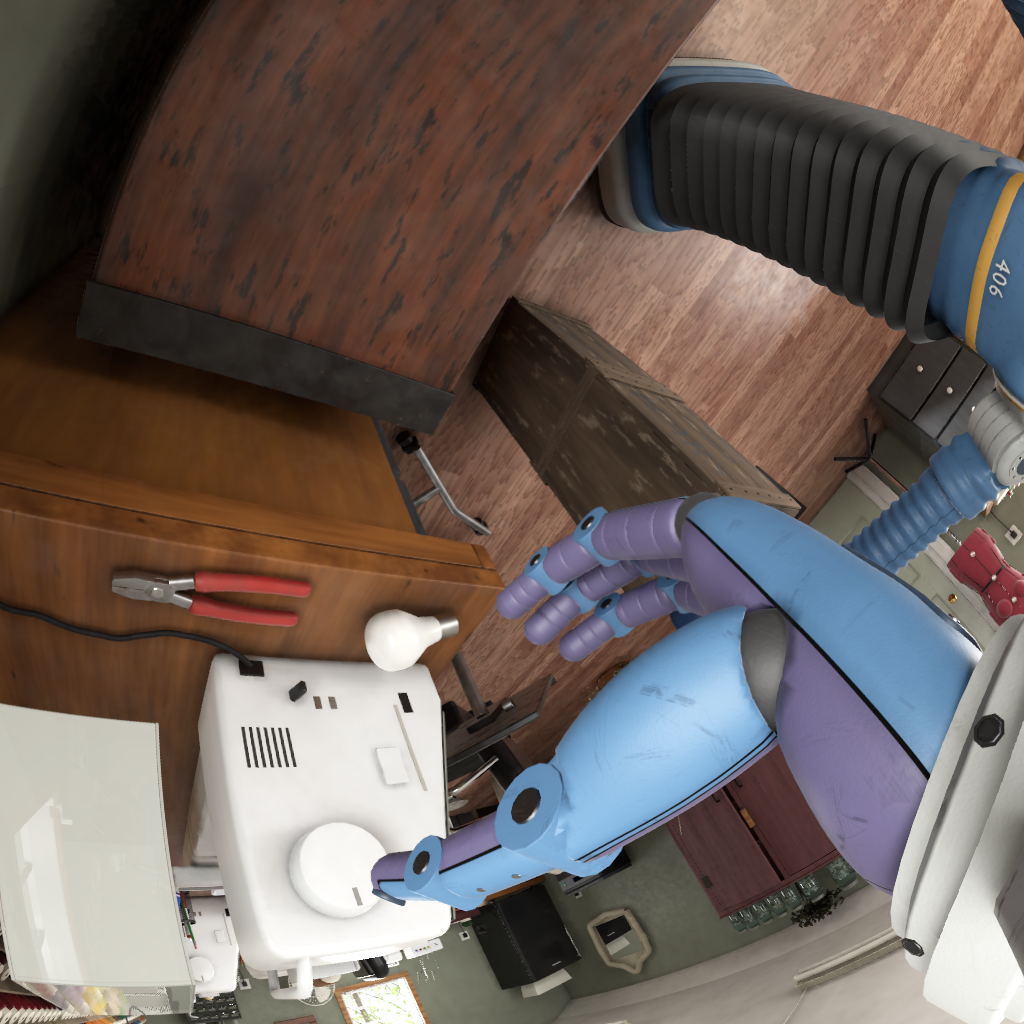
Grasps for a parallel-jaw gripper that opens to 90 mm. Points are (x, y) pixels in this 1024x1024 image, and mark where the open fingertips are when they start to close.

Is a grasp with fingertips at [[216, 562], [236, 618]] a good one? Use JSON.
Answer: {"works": true}

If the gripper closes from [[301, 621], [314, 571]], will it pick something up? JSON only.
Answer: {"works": false, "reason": "slips"}

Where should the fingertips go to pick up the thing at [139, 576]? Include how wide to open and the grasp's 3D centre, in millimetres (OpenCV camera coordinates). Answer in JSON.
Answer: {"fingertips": [[195, 618], [206, 553]], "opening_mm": 81, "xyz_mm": [-258, 63, 378]}

